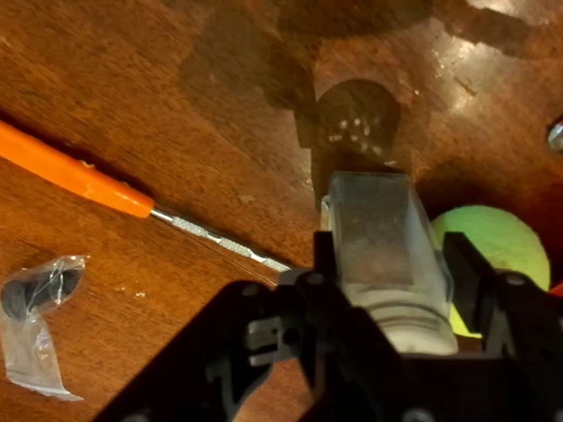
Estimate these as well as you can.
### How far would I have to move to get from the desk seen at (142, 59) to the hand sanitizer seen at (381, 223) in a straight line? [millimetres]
126 millimetres

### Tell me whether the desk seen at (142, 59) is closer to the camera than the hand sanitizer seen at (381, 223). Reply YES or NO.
NO

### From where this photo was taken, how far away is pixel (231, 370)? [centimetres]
10.2 centimetres

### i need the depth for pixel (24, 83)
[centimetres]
20.3 centimetres

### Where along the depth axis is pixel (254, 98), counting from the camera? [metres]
0.200 metres

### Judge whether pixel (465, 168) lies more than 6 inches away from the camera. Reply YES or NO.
YES

